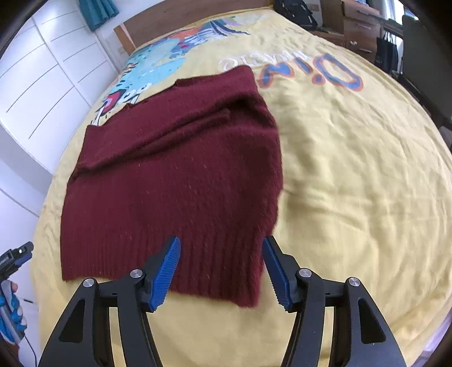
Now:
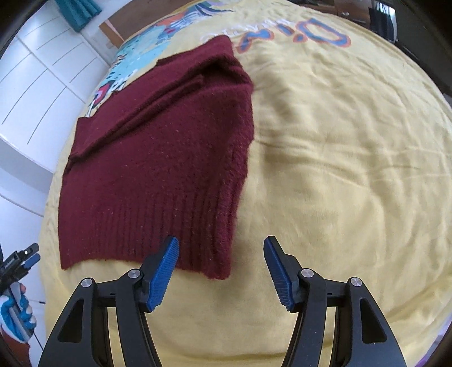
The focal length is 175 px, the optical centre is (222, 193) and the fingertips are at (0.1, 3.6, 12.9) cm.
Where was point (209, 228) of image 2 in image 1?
[244, 267]
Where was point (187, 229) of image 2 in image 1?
[218, 265]
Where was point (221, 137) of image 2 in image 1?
[252, 183]
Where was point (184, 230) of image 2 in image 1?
[215, 265]
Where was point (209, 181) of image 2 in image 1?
[240, 224]
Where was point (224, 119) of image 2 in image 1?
[254, 165]
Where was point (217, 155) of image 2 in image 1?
[248, 200]
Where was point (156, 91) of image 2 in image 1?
[179, 118]
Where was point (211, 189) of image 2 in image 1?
[243, 231]
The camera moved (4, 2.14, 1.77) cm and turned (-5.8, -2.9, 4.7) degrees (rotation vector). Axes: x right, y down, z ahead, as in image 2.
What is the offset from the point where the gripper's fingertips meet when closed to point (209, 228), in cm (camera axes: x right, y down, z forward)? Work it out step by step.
In image 1: (244, 267)
Lens distortion: small
With the camera's turn undone = (244, 267) rotated by (5.8, 2.9, -4.7) degrees = (257, 245)
Shift in x = 257 - 209 = 48 px
Pixels from centre = 257 - 222 = 35 px
Depth = (focal length * move right - pixels from centre * move ahead) / shift = (175 * 4 - 35 * 1.77) / 48 = (700 - 61.95) / 48 = 638.05 / 48 = 13.3 cm
Right of the camera = (x - centre x) * depth / focal length = (209 - 222) * 13.3 / 175 = -1.0 cm
Down from the camera = (y - centre y) * depth / focal length = (228 - 193) * 13.3 / 175 = 2.7 cm
Offset = (right, down, depth) - fingertips = (-1.0, 2.7, 13.3) - (0.1, 3.6, 12.9) = (-1.1, -0.9, 0.4) cm
If I closed now, would that point be between the fingertips? maybe
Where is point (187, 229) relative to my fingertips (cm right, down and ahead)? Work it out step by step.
In image 1: (218, 265)
Lens distortion: small
With the camera's turn undone = (218, 265) rotated by (5.8, 2.9, -4.7) degrees = (232, 245)
Shift in x = 232 - 187 = 45 px
Pixels from centre = 232 - 222 = 10 px
Depth = (focal length * move right - pixels from centre * move ahead) / shift = (175 * 4 - 10 * 1.77) / 45 = (700 - 17.7) / 45 = 682.3 / 45 = 15.2 cm
Right of the camera ~ -3.1 cm
Down from the camera ~ 3.3 cm
Offset = (right, down, depth) - fingertips = (-3.1, 3.3, 15.2) - (0.1, 3.6, 12.9) = (-3.2, -0.3, 2.3) cm
If I closed now, would that point be between the fingertips? no
